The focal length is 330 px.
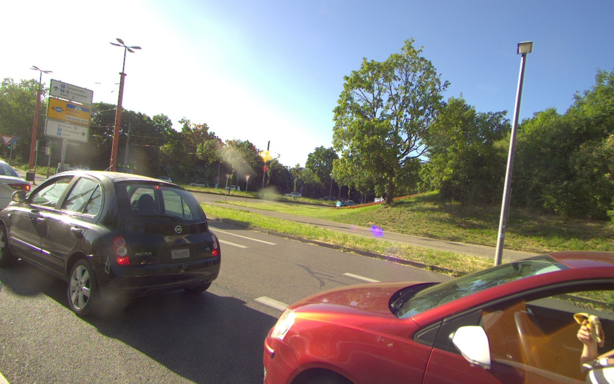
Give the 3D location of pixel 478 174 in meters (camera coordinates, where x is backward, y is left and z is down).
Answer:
(-19.80, -10.43, -1.02)

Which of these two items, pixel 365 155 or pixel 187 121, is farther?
pixel 187 121

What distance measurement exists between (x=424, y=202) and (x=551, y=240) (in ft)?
28.6

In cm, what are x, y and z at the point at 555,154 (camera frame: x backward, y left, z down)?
(-1960, -1492, -217)

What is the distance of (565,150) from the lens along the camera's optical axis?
63.4 ft

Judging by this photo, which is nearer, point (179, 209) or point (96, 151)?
point (179, 209)

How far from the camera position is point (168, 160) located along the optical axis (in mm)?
72270

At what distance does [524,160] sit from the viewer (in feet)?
63.6

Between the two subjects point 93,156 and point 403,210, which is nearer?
point 403,210

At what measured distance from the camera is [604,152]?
16.5 m

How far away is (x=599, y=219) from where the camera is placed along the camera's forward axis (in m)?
16.0

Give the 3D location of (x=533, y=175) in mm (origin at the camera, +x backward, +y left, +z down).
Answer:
(-18480, -12871, -876)

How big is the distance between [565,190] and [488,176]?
3.93 meters

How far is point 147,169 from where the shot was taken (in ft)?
227

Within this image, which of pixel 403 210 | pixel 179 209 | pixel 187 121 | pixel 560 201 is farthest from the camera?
pixel 187 121

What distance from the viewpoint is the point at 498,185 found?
63.6ft

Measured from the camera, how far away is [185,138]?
7380 centimetres

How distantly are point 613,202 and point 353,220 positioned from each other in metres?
13.6

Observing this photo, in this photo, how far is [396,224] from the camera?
776 inches

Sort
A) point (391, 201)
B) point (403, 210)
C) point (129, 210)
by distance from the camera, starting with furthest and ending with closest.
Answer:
point (391, 201), point (403, 210), point (129, 210)

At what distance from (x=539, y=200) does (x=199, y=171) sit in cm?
6803

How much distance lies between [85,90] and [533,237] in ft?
87.3

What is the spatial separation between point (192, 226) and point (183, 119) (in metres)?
77.9
